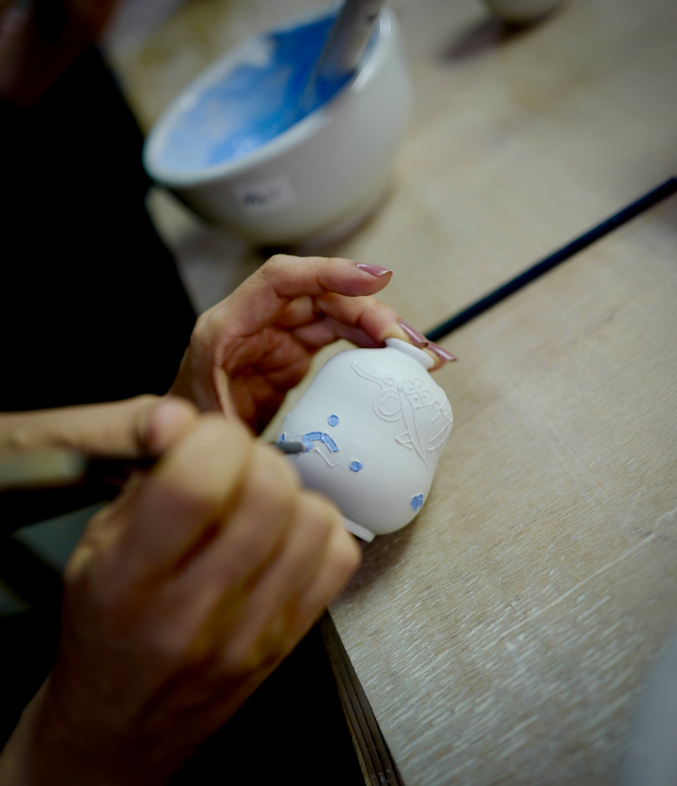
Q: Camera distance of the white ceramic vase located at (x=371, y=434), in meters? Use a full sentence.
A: The z-distance from the camera to the white ceramic vase located at (x=371, y=434) is 0.217 meters.
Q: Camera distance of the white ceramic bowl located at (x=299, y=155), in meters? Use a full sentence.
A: The z-distance from the camera to the white ceramic bowl located at (x=299, y=155) is 0.297 meters.
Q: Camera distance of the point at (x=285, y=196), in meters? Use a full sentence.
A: The z-distance from the camera to the point at (x=285, y=196) is 0.313 meters.
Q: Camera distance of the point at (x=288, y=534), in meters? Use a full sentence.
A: The z-distance from the camera to the point at (x=288, y=534) is 0.176 meters.
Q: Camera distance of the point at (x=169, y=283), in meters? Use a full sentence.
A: The z-distance from the camera to the point at (x=169, y=283) is 0.387 meters.
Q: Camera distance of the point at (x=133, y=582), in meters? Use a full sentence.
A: The z-distance from the camera to the point at (x=133, y=582) is 0.159 meters.
